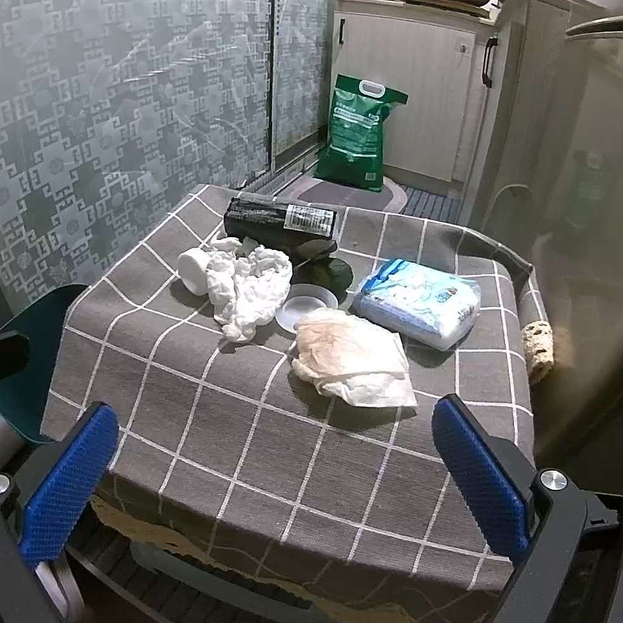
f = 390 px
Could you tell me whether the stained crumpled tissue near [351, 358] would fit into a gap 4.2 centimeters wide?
no
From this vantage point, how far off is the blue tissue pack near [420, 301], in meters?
Roughly 0.226 meters from the viewpoint.
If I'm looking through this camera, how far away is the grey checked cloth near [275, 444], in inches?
Close to 6.9 inches.
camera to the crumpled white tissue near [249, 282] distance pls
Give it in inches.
Estimated at 8.9 inches.
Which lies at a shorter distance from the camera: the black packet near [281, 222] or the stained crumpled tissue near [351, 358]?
The stained crumpled tissue, by the look of it.
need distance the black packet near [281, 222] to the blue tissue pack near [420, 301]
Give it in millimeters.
Looks like 101 millimeters.
